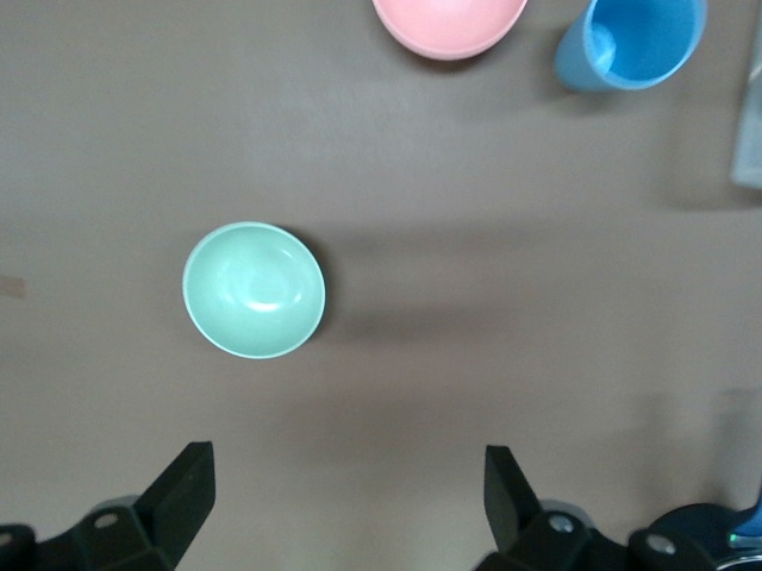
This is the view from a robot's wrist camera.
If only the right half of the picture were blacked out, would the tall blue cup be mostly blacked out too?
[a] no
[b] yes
[b] yes

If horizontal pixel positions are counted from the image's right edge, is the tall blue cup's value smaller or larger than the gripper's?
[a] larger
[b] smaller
[b] smaller

